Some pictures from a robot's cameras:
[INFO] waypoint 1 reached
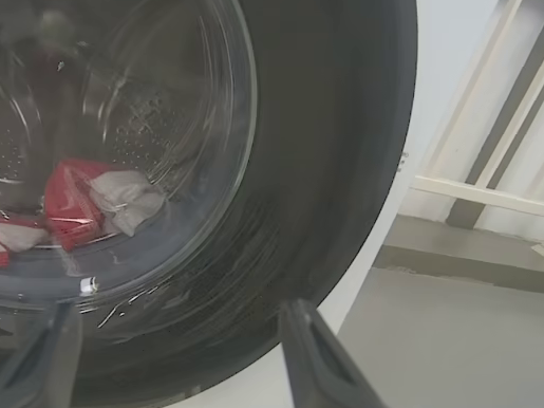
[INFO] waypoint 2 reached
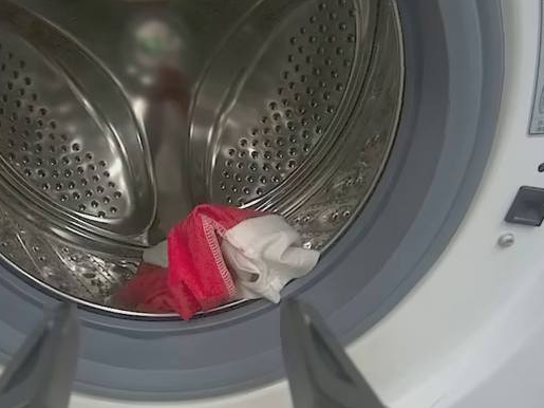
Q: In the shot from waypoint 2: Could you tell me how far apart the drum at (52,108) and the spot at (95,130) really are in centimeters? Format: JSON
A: {"estimate_cm": 5.7}
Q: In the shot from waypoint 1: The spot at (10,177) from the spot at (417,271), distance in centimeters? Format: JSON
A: {"estimate_cm": 137.3}
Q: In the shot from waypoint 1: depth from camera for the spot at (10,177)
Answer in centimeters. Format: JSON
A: {"estimate_cm": 44.1}
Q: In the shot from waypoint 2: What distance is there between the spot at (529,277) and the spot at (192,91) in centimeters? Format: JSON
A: {"estimate_cm": 41.2}
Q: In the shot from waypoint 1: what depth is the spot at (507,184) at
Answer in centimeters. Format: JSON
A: {"estimate_cm": 172.4}
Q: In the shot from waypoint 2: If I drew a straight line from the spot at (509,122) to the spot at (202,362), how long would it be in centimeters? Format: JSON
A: {"estimate_cm": 23.0}
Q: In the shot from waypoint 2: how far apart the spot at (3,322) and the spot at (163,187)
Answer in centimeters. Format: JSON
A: {"estimate_cm": 37.5}
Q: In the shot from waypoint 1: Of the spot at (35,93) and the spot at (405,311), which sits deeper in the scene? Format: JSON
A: {"estimate": "spot at (405,311)"}
